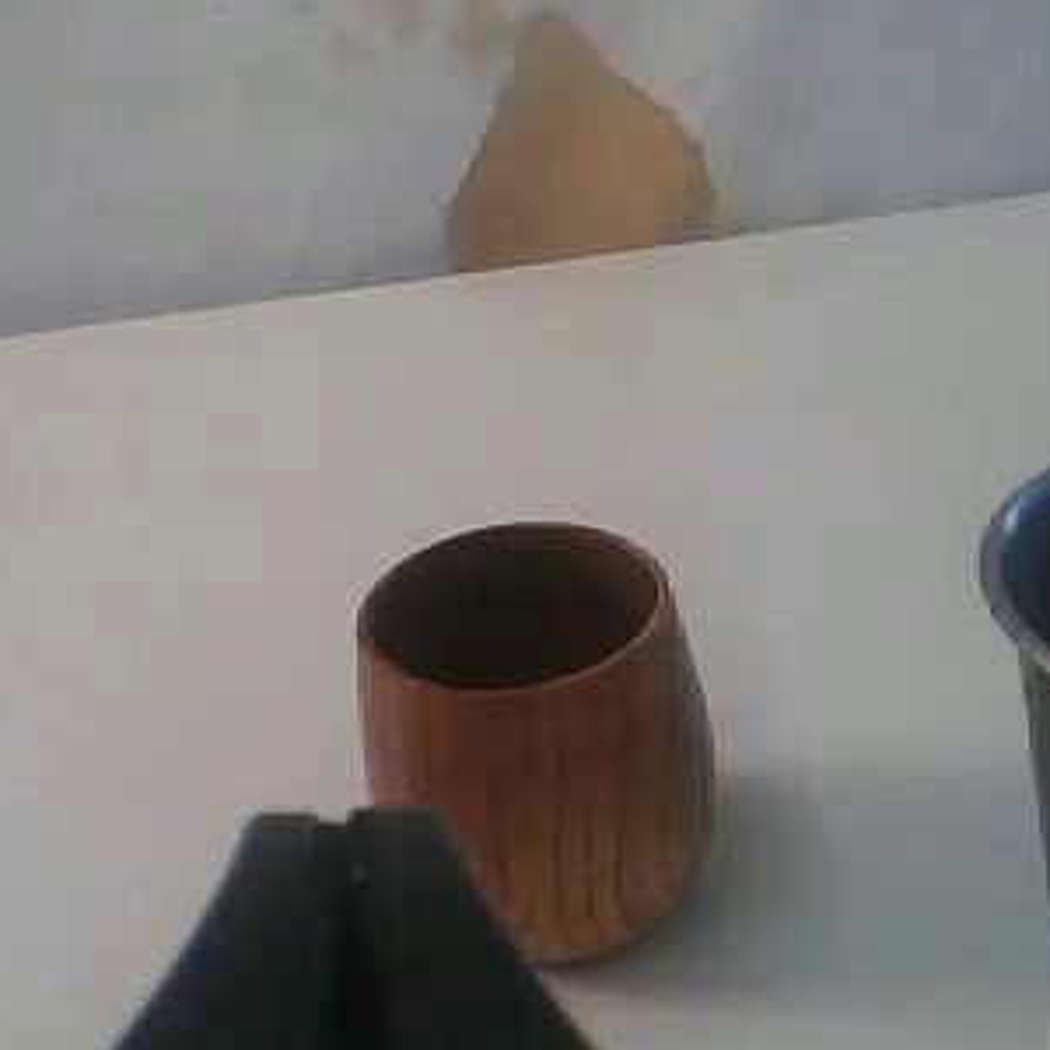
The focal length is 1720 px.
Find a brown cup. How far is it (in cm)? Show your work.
Pixel: (533, 708)
Edge pixels: (493, 530), (579, 956)
Apparent size = sqrt((579 - 493)^2 + (956 - 530)^2) = 435 px
Actual size: about 8.9 cm
Depth = focal length * actual size / apparent size = 1720 * 8.9 / 435 = 35.2 cm
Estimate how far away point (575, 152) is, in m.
0.699
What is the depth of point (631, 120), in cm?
69.0
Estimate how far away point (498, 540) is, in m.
0.373
